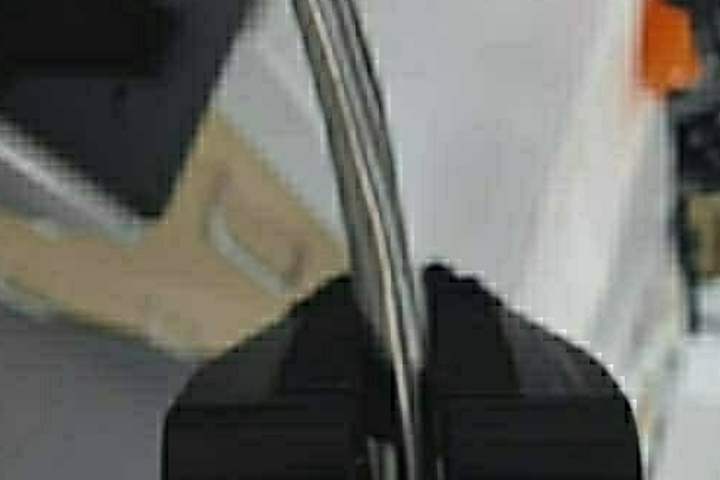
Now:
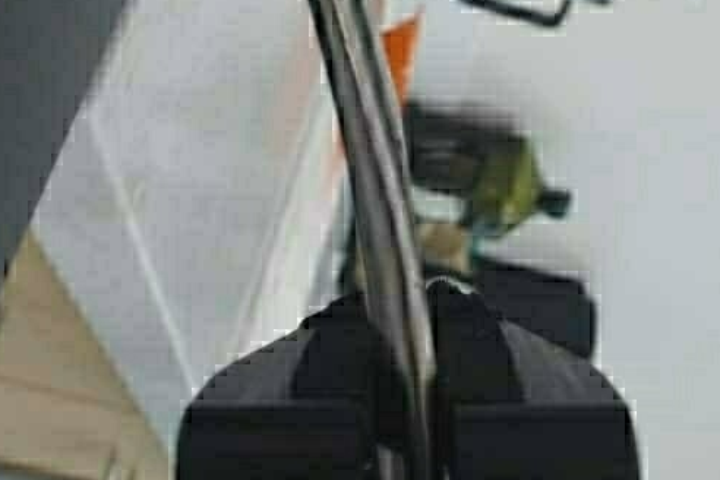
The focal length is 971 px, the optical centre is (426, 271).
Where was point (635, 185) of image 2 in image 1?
out of view
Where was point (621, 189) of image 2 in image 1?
out of view
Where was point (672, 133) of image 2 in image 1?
out of view
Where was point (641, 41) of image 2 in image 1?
out of view
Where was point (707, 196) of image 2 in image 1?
out of view
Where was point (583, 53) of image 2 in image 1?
out of view
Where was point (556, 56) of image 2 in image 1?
out of view
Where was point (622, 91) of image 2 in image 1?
out of view
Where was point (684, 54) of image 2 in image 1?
out of view
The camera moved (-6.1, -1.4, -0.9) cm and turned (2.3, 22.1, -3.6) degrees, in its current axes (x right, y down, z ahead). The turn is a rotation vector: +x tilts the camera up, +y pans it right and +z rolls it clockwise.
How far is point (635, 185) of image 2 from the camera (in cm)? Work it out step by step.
In image 1: out of view, so can't triangulate
Depth ≈ 134.9 cm
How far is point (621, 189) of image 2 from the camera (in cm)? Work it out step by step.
In image 1: out of view, so can't triangulate
Depth ≈ 136.5 cm
